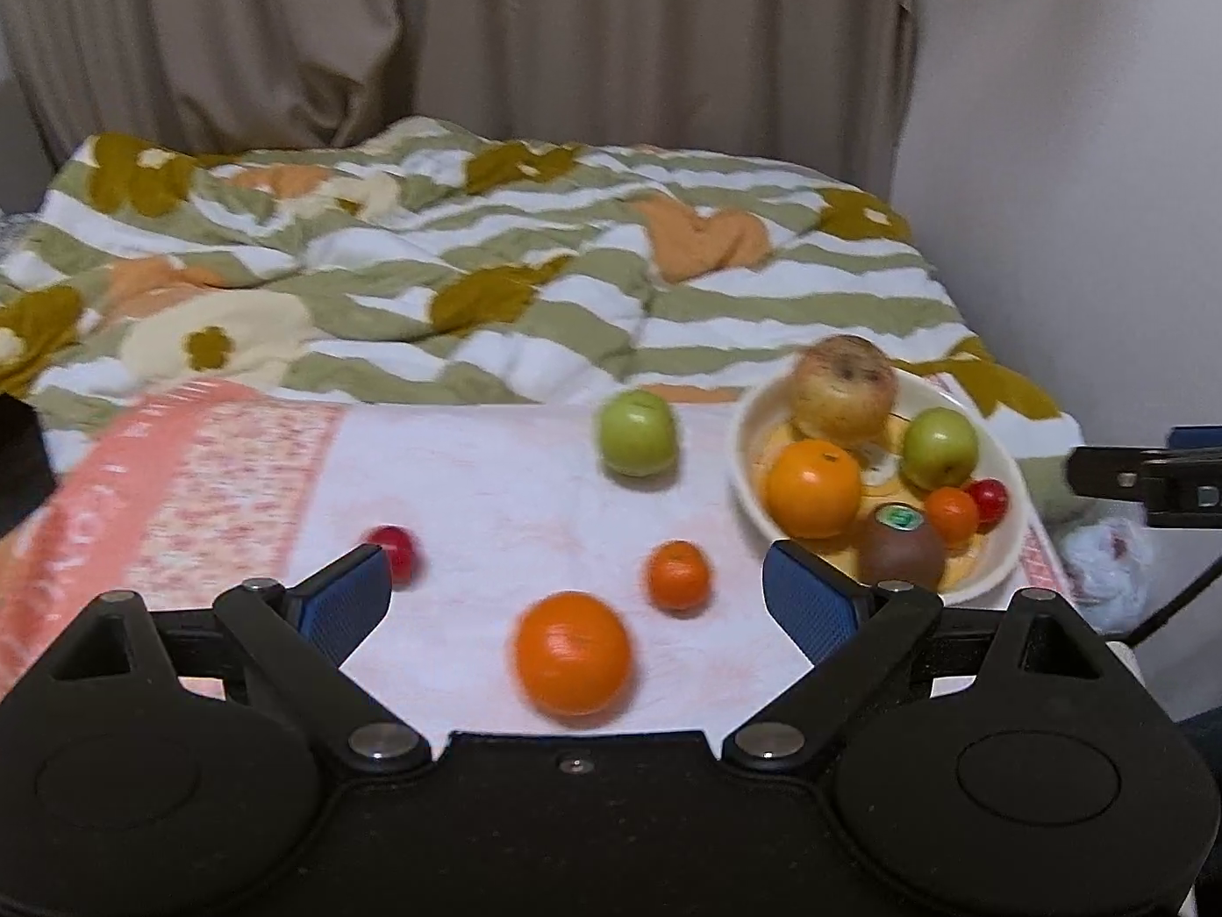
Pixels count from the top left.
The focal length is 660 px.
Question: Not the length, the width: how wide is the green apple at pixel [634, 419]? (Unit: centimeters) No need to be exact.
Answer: The estimated width of the green apple at pixel [634, 419] is 5 cm.

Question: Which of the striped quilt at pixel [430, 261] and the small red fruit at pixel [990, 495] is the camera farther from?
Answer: In this photo, of the striped quilt at pixel [430, 261] and the small red fruit at pixel [990, 495], the more distant one is the striped quilt.

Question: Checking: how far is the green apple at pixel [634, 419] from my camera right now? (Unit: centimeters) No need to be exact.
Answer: The estimated depth of the green apple at pixel [634, 419] from the camera is 38 cm.

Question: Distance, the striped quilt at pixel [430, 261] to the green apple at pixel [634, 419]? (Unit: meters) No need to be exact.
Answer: Going straight from the striped quilt at pixel [430, 261] to the green apple at pixel [634, 419] covers 0.62 m.

